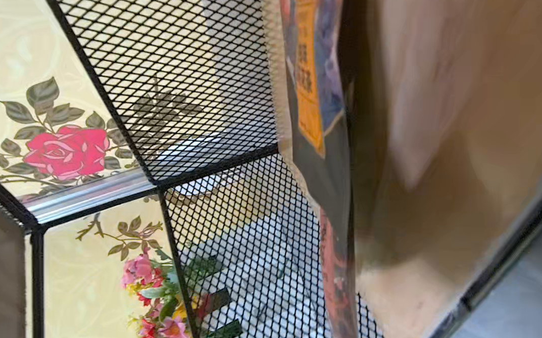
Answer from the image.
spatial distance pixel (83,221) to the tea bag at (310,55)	70 centimeters
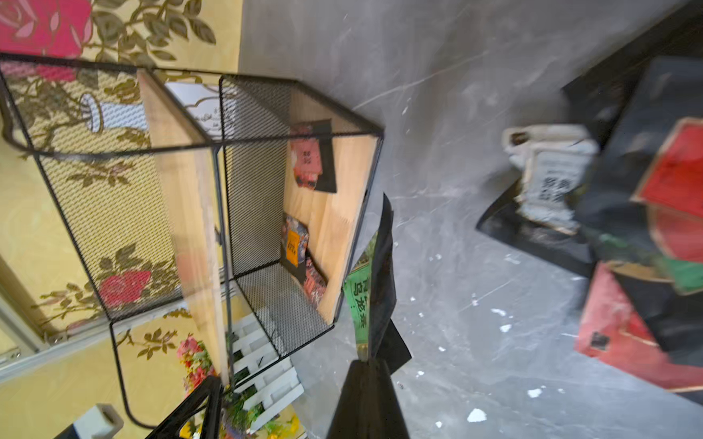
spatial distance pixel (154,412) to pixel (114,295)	29 centimeters
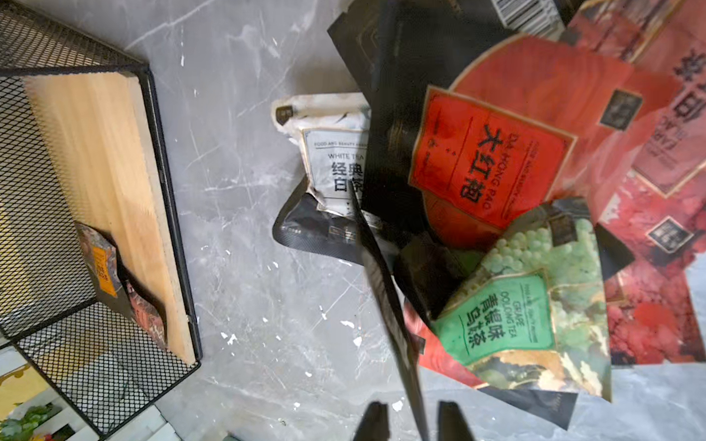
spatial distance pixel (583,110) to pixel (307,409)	31 centimeters
